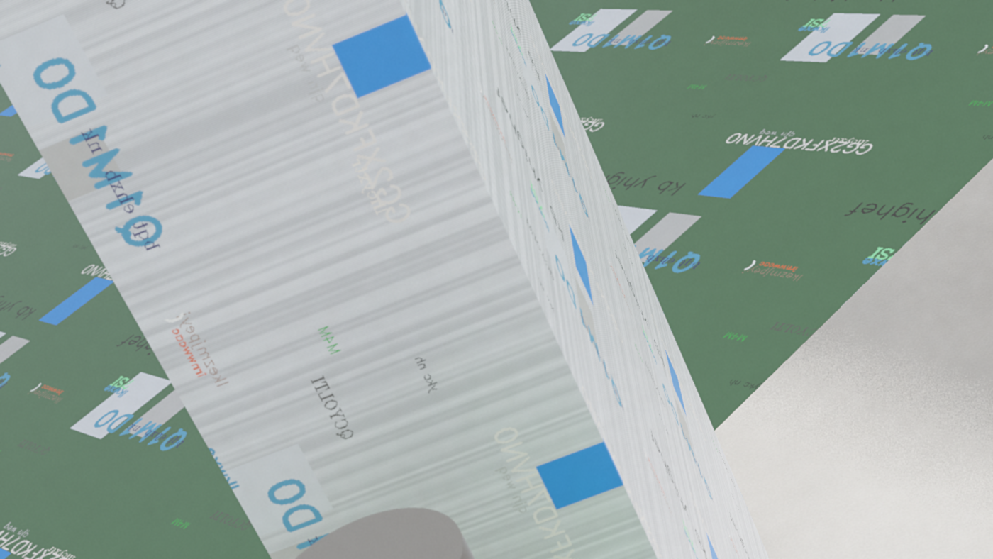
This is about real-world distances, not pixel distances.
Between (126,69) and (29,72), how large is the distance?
0.014 metres

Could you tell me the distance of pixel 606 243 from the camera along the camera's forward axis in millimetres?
450

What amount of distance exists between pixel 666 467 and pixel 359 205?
118 mm

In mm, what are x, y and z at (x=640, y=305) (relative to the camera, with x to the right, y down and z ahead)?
(33, 6, 474)

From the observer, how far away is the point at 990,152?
1954mm

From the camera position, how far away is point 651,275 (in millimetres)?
2014

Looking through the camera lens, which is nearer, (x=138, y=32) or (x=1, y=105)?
(x=138, y=32)

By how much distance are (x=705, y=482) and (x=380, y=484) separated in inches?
6.08

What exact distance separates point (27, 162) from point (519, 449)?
2.830 metres

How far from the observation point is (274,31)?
0.290m

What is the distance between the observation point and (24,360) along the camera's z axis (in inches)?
96.25

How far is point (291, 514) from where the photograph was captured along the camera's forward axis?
1.073 ft

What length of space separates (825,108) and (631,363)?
1.801 metres

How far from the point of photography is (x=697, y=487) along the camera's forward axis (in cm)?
44.3

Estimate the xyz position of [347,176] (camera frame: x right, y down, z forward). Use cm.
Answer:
(-2.2, -1.5, 30.0)

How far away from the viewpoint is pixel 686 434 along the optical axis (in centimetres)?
46.3

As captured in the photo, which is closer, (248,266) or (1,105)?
(248,266)

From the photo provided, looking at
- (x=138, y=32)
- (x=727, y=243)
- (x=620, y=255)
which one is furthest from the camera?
(x=727, y=243)

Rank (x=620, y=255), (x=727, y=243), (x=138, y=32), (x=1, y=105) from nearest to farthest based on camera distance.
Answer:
(x=138, y=32) < (x=620, y=255) < (x=727, y=243) < (x=1, y=105)

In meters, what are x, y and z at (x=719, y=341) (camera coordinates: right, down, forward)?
(0.200, 0.056, 1.861)

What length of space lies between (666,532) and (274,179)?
0.103 meters

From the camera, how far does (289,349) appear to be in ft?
1.028

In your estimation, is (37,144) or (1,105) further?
(1,105)
